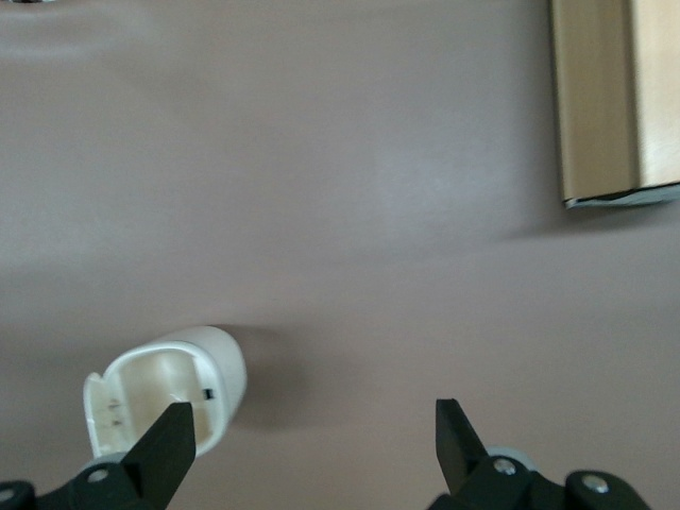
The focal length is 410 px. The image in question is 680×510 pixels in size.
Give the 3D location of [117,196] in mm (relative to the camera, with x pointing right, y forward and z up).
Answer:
(-325, 581, 85)

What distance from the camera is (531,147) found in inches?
22.41

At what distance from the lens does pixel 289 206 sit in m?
0.579

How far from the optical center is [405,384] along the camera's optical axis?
59.1 centimetres

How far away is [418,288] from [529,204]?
0.196m

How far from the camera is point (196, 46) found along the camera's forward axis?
56.3 cm

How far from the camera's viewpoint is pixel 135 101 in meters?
0.574

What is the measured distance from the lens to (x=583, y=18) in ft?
1.611

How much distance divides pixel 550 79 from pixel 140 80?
1.866 ft

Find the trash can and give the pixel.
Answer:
(170, 393)

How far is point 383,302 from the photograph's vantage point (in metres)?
0.586

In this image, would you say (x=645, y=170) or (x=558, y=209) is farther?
(x=558, y=209)

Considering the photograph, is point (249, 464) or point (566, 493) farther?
point (249, 464)

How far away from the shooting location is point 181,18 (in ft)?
1.837

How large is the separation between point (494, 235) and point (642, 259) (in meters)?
0.213

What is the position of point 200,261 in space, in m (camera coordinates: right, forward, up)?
(-0.207, 0.587, -0.009)

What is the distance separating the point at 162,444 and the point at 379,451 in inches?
21.48

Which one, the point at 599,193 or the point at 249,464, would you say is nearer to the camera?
the point at 599,193
